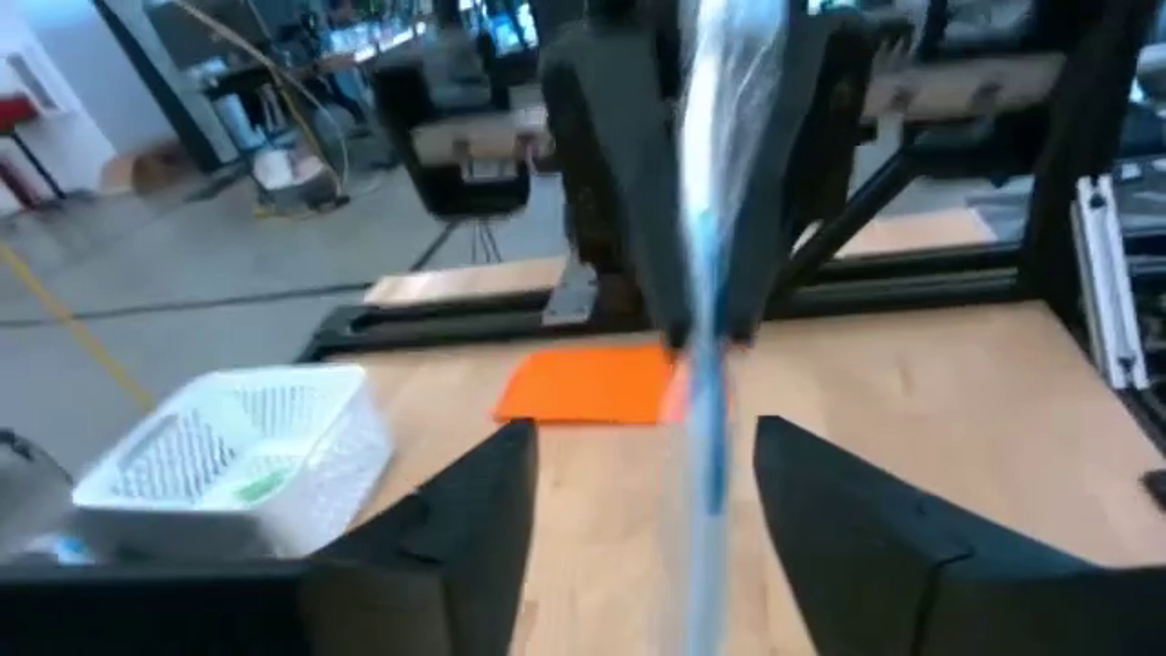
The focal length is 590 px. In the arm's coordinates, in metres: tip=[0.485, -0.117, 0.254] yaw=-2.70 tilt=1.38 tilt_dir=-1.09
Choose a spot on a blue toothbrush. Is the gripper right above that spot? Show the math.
Blue toothbrush: pixel (716, 274)
Spot straight below the gripper: below the image
Offset right in the image ≈ 0.018 m
Offset up in the image ≈ 0.012 m
Image right, in the arm's axes = (cos(yaw), sin(yaw)) = (cos(-2.70), sin(-2.70)) = (-0.904, -0.427)
Image up, in the arm's axes = (-sin(yaw), cos(yaw)) = (0.427, -0.904)
Move = offset right × image right + offset up × image up = 0.018 × (-0.904, -0.427) + 0.012 × (0.427, -0.904) = (-0.011, -0.019) m
Target = tip + move = (0.485, -0.117) + (-0.011, -0.019) = (0.474, -0.136) m
Length of the move = √((-0.011)² + (-0.019)²) = 0.022 m
Lined up (within 0.02 m)? 0.022 ≥ 0.02, so no
